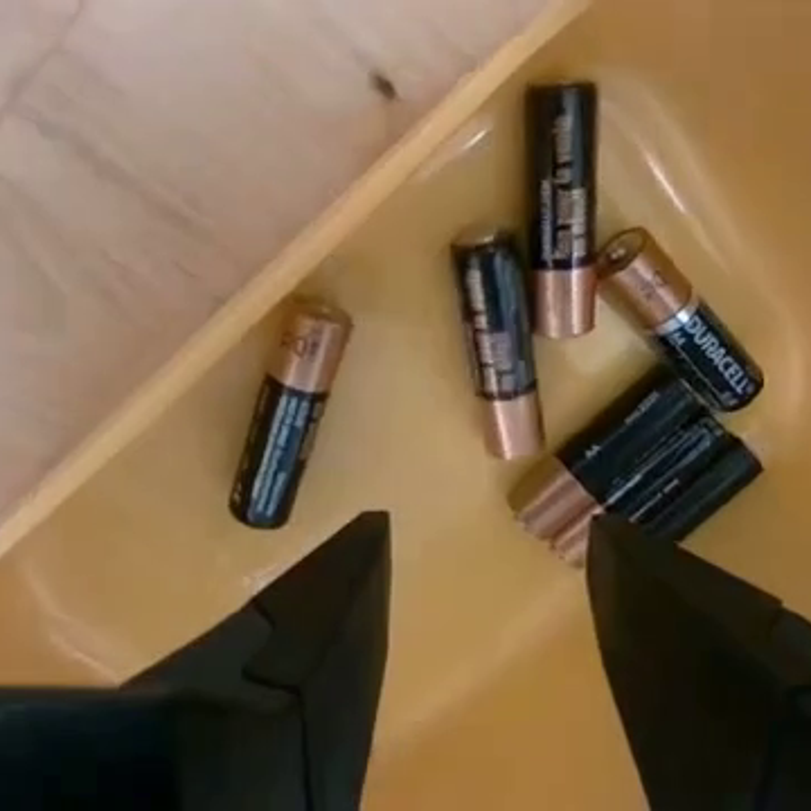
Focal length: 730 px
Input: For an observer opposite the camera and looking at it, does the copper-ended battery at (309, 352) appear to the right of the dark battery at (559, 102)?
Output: yes
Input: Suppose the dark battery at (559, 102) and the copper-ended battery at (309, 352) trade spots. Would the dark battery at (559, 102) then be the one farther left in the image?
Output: yes
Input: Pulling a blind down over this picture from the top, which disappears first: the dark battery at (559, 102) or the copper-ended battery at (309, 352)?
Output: the dark battery
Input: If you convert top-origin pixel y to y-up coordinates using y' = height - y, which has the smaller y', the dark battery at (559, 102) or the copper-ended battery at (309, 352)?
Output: the copper-ended battery
